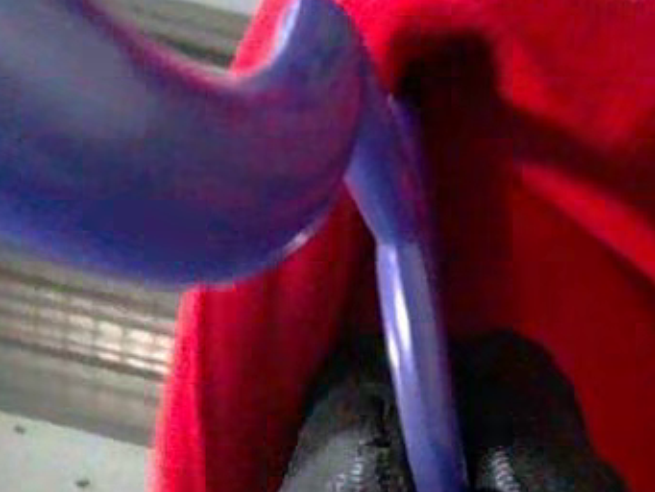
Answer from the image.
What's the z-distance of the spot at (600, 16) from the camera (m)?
0.082 metres
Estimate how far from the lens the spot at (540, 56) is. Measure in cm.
8.7 centimetres
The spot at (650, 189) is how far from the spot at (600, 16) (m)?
0.019 metres
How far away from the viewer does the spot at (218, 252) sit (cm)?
5.9 centimetres
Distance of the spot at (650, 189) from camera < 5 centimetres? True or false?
false
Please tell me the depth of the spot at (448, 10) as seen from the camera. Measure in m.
0.083 metres
